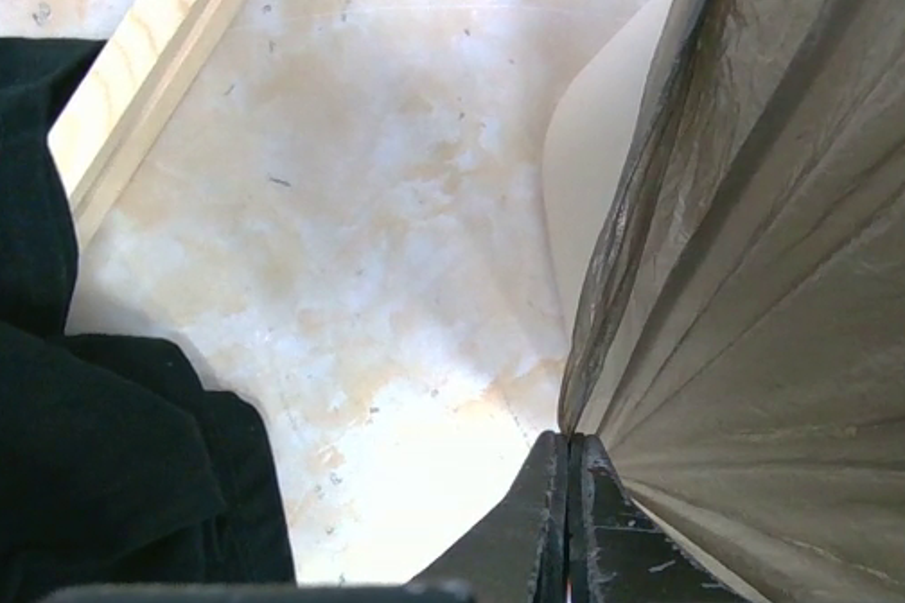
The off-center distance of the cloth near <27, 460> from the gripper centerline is 14.3 centimeters left.
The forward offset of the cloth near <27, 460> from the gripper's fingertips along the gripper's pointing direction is 2.7 centimeters.
